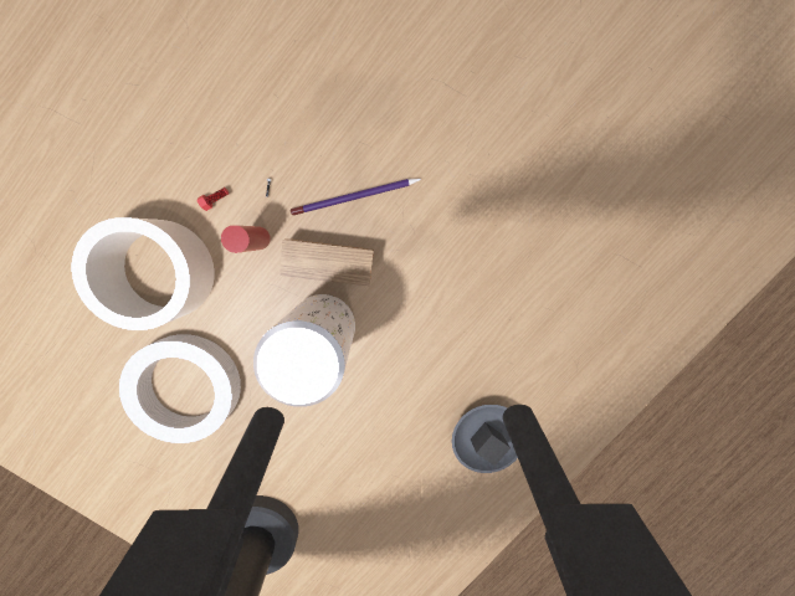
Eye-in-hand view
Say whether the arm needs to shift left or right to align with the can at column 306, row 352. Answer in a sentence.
To bring the tool in line with the can at column 306, row 352, nudge it left.
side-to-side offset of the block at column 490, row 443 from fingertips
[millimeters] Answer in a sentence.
The left/right gap between the gripper fingers and the block at column 490, row 443 measures 101 mm right.
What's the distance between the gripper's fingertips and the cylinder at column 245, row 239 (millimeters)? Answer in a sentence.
The Euclidean distance from the gripper fingertips to the cylinder at column 245, row 239 is 226 mm.
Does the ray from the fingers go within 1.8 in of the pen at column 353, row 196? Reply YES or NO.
NO
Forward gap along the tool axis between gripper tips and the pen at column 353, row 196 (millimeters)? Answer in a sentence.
The remaining forward travel before the fingers are even with the pen at column 353, row 196 is 251 mm.
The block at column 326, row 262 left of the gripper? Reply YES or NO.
YES
